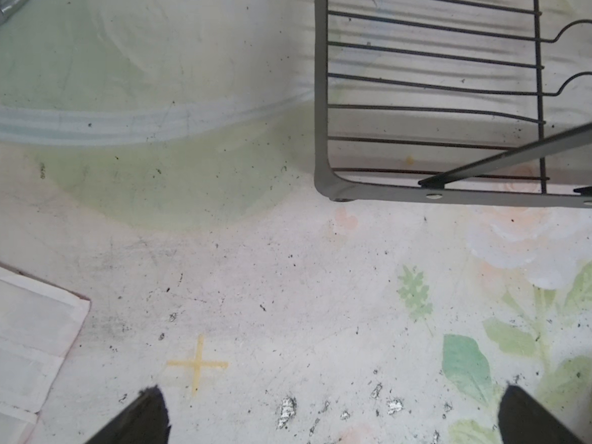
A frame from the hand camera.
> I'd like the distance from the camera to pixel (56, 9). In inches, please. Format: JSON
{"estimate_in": 8.2}
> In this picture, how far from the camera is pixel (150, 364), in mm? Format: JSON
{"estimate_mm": 205}
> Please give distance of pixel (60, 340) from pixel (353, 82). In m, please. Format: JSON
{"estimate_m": 0.219}
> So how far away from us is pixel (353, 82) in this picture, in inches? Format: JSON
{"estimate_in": 8.7}
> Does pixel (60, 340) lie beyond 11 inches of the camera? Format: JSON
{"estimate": false}
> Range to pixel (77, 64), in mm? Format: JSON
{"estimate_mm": 208}
